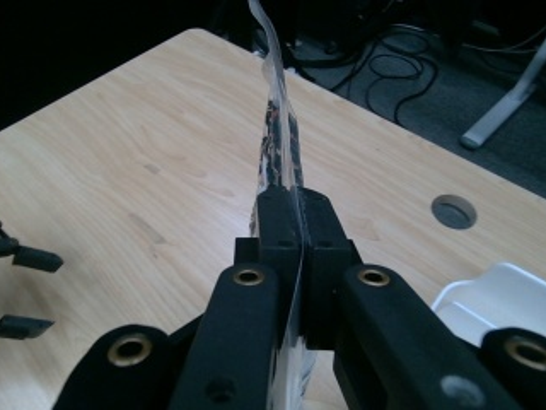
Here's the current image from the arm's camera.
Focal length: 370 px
How far into the scene is point 331,265, counting from the camera? (Unit: cm) A rough figure will do.
8

Now find how far point 74,149 is from point 277,199. (Unit: cm) A rough figure will do.
47

What distance separates point 418,200 from point 331,265? (Unit: cm) A rough figure will do.
39

how far behind point 265,316, depth-wise, is point 277,199? (Unit: cm) A rough figure will do.
5

